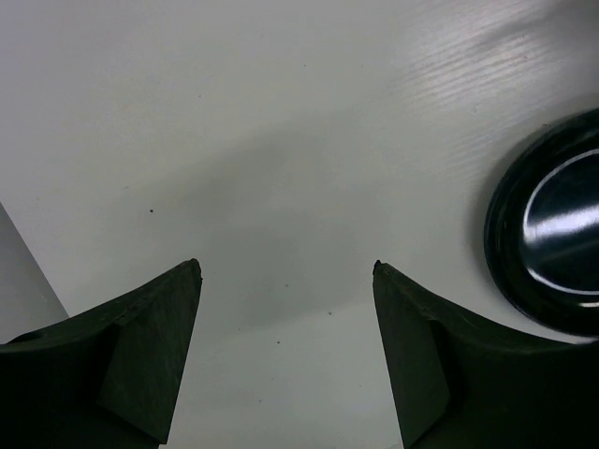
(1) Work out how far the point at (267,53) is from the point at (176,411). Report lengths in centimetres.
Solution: The distance is about 33.6 cm.
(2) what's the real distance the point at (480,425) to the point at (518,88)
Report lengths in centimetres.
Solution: It's about 22.3 cm.
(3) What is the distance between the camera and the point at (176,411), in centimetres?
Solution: Somewhere near 36.0 cm.
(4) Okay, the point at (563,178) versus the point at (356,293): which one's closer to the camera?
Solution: The point at (563,178) is in front.
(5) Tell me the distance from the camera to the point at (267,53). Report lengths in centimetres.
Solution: The depth is 24.7 cm.
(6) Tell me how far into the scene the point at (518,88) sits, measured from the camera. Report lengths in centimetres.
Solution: 22.5 cm or so.
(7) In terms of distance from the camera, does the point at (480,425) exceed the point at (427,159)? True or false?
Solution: false
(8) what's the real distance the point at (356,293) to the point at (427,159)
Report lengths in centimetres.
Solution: Roughly 11.3 cm in a straight line.
